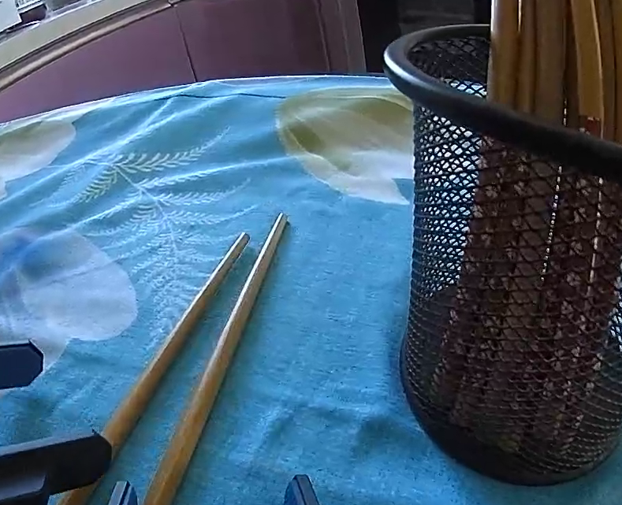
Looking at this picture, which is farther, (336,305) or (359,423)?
(336,305)

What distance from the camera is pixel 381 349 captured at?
158 millimetres

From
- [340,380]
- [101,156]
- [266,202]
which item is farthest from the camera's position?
[101,156]

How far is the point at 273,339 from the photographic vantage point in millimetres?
165

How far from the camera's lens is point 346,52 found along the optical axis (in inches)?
90.39

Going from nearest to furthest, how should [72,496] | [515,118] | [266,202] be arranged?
1. [515,118]
2. [72,496]
3. [266,202]

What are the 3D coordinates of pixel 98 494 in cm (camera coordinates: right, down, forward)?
(-6.2, 7.0, 11.9)

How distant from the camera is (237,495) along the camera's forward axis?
11.9 centimetres

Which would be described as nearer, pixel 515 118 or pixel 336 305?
pixel 515 118

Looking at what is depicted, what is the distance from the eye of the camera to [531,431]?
109 mm

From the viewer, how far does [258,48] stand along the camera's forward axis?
1.483 metres

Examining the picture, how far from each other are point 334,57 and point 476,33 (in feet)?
7.750

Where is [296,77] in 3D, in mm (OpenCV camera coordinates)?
(-5, -129, 341)

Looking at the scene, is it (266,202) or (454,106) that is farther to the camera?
(266,202)

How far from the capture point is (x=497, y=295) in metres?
0.109

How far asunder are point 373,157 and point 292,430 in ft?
0.555

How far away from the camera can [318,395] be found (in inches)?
5.70

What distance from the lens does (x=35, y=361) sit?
0.491 ft

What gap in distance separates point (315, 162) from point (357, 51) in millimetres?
2261

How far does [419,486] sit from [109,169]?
0.820 feet

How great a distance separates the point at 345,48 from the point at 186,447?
7.936ft

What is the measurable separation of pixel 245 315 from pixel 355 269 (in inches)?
1.87

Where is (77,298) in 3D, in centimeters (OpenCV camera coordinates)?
(-10.2, 1.7, 19.5)
